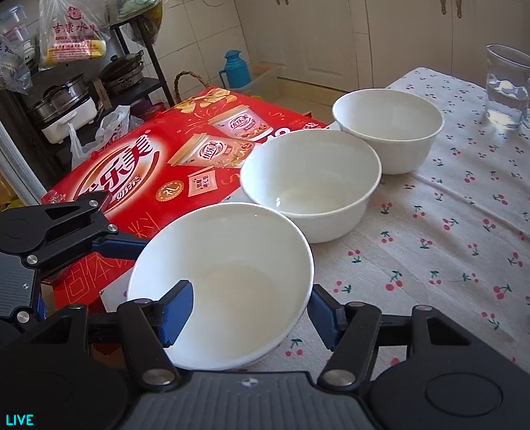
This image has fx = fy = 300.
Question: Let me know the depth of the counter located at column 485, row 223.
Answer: It's about 21.8 centimeters away.

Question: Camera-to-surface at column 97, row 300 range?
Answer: Estimated at 27.5 centimeters.

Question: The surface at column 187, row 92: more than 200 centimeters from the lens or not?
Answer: no

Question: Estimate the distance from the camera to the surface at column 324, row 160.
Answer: I'd say 26.6 centimeters.

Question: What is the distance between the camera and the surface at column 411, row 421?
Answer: That's 4.2 centimeters.

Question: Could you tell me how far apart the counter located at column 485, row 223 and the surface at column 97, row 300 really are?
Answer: Around 38.1 centimeters.

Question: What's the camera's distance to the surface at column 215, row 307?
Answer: 17.2 centimeters from the camera.

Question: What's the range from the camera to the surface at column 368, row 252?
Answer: Roughly 22.9 centimeters.

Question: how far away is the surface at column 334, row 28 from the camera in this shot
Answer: Maybe 117.6 centimeters.

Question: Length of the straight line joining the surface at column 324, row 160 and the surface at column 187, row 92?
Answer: Around 149.8 centimeters, point to point.

